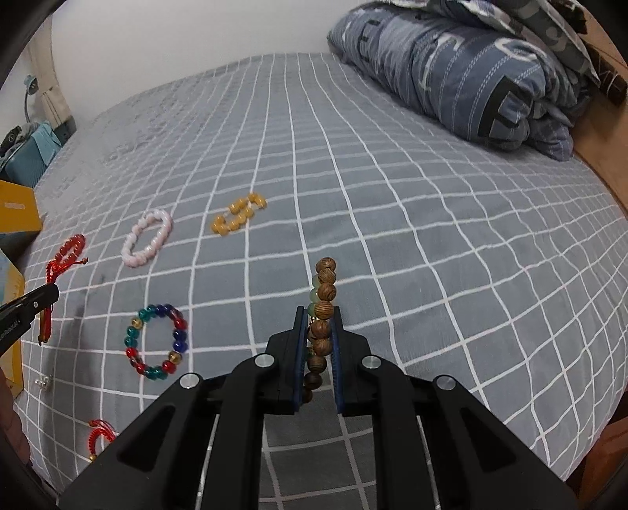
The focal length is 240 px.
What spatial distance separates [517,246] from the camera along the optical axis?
0.19 metres

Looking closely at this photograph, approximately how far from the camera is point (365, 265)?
188mm

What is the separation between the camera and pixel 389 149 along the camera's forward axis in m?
0.30

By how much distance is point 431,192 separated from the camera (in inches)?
9.22

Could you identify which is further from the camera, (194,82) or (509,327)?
(194,82)

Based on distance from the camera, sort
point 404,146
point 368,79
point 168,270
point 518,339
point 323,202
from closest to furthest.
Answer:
point 518,339 < point 168,270 < point 323,202 < point 404,146 < point 368,79

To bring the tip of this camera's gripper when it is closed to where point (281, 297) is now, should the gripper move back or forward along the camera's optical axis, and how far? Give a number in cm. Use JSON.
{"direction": "forward", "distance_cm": 4.6}

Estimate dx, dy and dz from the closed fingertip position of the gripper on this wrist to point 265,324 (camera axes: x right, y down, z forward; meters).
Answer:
(-0.040, 0.012, 0.033)

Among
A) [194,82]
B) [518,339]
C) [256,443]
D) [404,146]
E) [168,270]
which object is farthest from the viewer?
[194,82]

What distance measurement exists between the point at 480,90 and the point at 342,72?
0.57 meters

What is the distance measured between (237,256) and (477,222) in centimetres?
23.2

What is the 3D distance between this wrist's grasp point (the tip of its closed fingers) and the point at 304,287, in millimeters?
53

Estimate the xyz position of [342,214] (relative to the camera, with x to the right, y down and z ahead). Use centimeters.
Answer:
(2.0, -3.8, 22.3)

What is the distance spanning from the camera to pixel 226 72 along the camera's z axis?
2.289 feet

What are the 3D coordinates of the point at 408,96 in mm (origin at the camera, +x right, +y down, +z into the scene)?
(202, -365, 441)

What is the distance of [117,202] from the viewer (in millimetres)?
273

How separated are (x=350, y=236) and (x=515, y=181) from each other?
0.904ft

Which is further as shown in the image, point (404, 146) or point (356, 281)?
point (404, 146)

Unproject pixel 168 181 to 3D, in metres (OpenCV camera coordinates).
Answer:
(-0.224, -0.109, 0.293)

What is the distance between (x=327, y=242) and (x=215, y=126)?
42.4 cm

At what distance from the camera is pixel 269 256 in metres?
0.20

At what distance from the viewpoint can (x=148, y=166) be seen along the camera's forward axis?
0.34 meters

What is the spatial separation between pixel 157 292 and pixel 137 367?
7.0cm

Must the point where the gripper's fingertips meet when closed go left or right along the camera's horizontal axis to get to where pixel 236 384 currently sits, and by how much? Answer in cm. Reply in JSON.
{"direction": "left", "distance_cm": 2.6}

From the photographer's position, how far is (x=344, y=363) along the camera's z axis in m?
0.07

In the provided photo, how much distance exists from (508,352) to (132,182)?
54.0 centimetres
